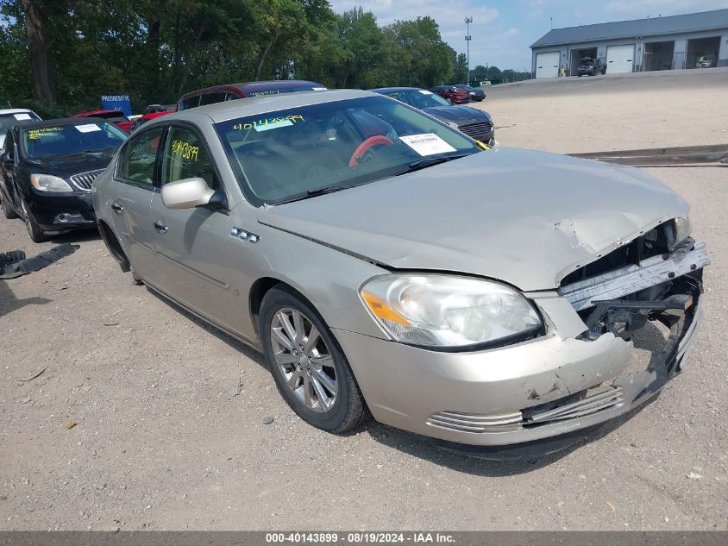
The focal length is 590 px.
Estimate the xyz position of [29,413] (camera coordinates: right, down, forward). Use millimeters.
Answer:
(-2038, 857, 3625)

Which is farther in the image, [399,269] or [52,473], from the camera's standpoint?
[52,473]

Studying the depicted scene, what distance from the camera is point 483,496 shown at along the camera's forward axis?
2.50 metres

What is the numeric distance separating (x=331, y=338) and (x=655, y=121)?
15.3 metres

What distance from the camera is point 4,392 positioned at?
392 cm

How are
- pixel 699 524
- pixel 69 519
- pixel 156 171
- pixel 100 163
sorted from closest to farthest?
1. pixel 699 524
2. pixel 69 519
3. pixel 156 171
4. pixel 100 163

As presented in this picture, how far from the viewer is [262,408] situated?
3.38 meters

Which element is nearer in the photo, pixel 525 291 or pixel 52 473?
pixel 525 291

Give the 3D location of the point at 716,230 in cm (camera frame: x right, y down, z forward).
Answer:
(327, -39, 551)

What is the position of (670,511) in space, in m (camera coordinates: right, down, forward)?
(1.19, 0.92, 2.30)

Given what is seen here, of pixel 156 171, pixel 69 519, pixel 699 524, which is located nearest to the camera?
pixel 699 524

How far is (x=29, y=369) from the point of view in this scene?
421cm

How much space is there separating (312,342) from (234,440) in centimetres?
73

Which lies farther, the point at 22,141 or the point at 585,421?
the point at 22,141

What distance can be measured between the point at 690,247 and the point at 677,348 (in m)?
0.55

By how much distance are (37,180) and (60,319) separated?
332 centimetres

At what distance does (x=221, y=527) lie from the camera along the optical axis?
251 cm

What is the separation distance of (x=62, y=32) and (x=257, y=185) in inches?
1137

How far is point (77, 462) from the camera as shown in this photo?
308 cm

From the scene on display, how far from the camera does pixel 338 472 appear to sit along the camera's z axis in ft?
9.06

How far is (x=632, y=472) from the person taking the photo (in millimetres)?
2532

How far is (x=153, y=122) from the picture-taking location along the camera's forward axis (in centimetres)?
452

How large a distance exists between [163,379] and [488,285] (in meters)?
2.45
